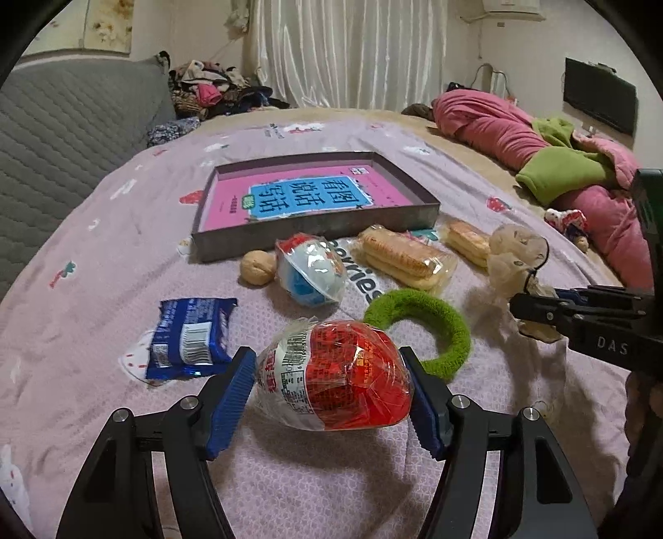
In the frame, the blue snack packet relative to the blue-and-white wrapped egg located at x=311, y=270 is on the left.
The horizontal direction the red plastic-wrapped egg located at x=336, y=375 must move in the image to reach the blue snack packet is left.
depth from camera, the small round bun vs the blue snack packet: farther
